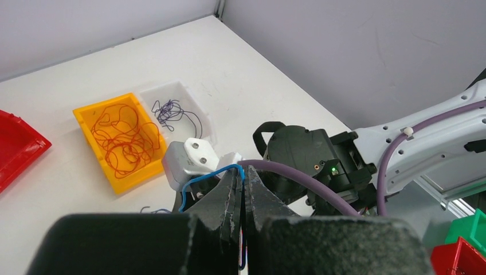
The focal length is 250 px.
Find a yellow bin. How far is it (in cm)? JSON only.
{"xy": [104, 125], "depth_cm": 53.7}
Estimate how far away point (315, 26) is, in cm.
75.5
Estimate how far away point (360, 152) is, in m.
0.279
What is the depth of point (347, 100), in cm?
81.0
